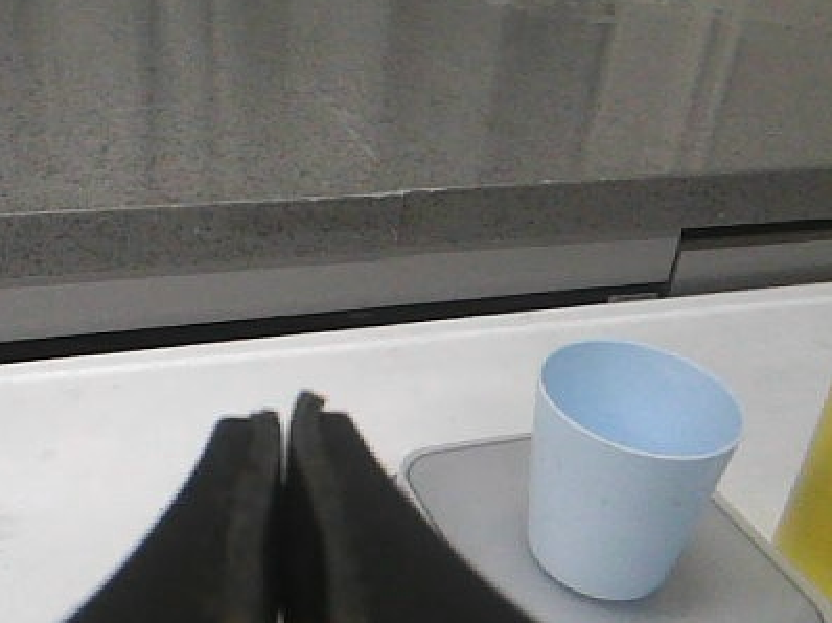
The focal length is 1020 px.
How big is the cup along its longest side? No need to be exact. 4in.
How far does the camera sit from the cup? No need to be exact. 15in.
